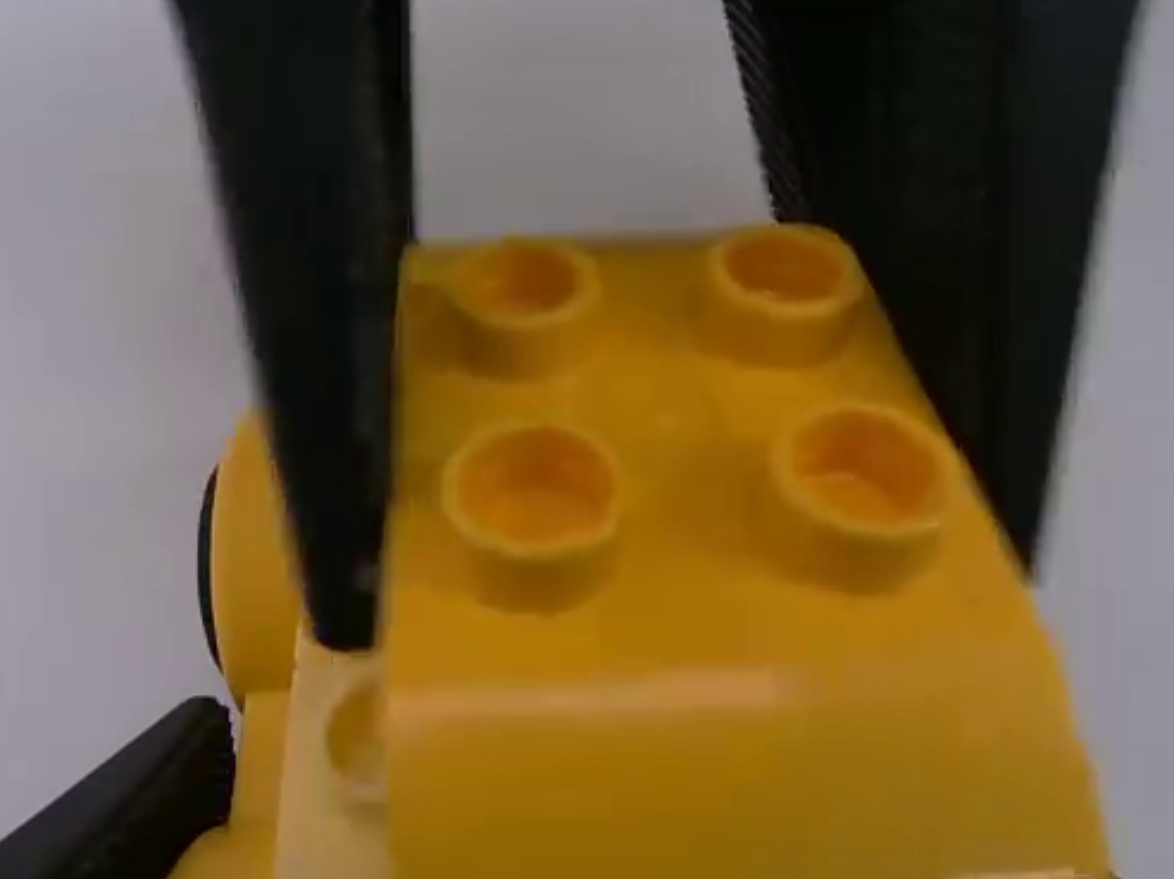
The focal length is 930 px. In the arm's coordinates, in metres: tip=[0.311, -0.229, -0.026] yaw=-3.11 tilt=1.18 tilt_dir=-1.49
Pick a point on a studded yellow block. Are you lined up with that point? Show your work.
Studded yellow block: pixel (694, 451)
Spot straight below the gripper: (527, 744)
Error right in the picture ~ 0.015 m
Error up in the picture ~ -0.003 m
Picture right, in the arm's axes = (cos(yaw), sin(yaw)) = (cos(-3.11), sin(-3.11)) = (-1.000, -0.032)
Picture up, in the arm's axes = (-sin(yaw), cos(yaw)) = (0.032, -1.000)
Move = error right * picture right + error up * picture up = 0.015 * (-1.000, -0.032) + (-0.003) * (0.032, -1.000) = (-0.015, 0.003) m
Target = tip + move = (0.311, -0.229) + (-0.015, 0.003) = (0.296, -0.226) m
Distance to move = sqrt((-0.015)**2 + 0.003**2) = 0.015 m
Lined up (within 0.02 m)? 0.015 < 0.02, so yes
